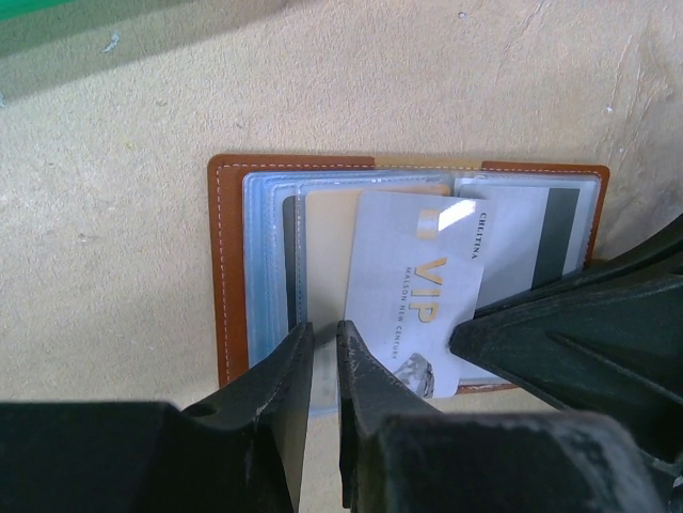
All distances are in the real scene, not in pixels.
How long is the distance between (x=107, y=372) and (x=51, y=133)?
0.272 ft

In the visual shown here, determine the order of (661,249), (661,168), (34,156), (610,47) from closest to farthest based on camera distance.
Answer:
(34,156)
(661,249)
(610,47)
(661,168)

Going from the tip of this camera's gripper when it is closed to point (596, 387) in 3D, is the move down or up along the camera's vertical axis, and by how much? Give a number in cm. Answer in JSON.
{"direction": "down", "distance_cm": 2.1}

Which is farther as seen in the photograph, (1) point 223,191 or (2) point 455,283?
(2) point 455,283

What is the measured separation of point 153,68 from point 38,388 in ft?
0.380

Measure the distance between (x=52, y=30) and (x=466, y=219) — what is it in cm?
14.5

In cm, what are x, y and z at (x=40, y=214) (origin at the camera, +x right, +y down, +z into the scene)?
(-9.7, -1.4, 13.0)

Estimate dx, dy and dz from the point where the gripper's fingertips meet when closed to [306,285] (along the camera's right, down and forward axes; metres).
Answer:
(-0.006, -0.015, 0.004)

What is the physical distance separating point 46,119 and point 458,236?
142mm

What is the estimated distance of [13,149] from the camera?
12.3 centimetres

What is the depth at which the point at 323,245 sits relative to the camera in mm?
149

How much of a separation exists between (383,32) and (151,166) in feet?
0.299

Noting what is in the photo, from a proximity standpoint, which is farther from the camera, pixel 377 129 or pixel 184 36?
pixel 377 129

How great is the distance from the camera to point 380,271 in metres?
0.157

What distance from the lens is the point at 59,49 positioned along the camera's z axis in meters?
0.120

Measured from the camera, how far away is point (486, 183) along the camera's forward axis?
0.523ft

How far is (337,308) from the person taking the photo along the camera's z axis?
15.8 cm

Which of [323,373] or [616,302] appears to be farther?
[323,373]

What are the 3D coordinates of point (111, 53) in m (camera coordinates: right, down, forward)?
(-0.071, -0.062, 0.124)

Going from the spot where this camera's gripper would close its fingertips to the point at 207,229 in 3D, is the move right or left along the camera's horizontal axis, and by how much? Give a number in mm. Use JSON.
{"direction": "left", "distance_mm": 41}

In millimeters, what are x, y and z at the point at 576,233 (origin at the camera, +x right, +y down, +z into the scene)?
(98, -11, 176)

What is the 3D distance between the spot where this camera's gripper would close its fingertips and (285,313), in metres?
0.016

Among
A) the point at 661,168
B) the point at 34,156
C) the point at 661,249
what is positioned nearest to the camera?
the point at 34,156

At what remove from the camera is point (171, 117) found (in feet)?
0.435

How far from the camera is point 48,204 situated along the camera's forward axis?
0.426 feet

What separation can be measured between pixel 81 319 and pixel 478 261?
14.6 centimetres

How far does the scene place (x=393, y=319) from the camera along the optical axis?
0.164 metres
